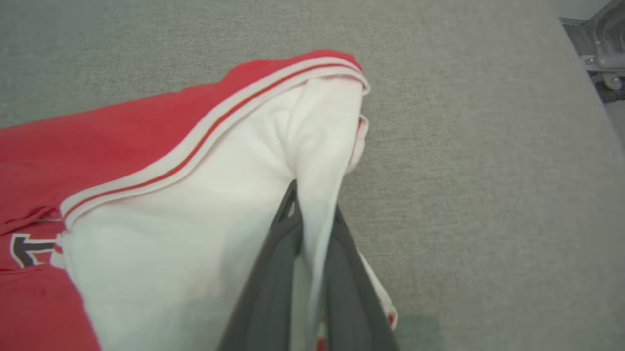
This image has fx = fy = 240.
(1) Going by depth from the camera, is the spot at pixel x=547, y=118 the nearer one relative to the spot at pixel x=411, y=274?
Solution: No.
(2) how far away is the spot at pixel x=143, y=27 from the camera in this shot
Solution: Looks like 174 mm.
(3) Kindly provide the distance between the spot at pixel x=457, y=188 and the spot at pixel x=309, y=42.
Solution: Estimated: 141 mm.
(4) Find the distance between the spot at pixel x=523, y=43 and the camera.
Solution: It's about 184 mm away.
